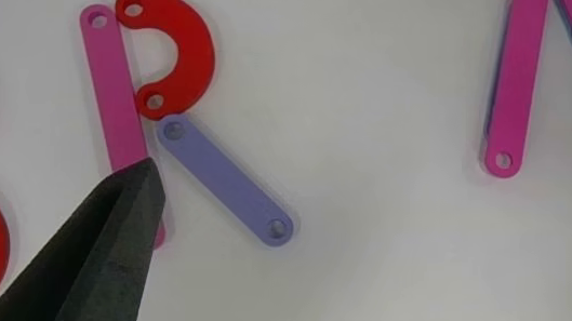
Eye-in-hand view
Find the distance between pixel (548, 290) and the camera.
Maybe 35.6 centimetres.

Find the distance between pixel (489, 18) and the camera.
Maybe 39.3 centimetres.

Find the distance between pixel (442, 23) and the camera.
Maybe 39.1 centimetres.

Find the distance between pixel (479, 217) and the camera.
Maybe 36.5 centimetres.

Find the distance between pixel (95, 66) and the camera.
Maybe 37.4 centimetres.

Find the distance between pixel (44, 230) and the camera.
Maybe 35.6 centimetres.

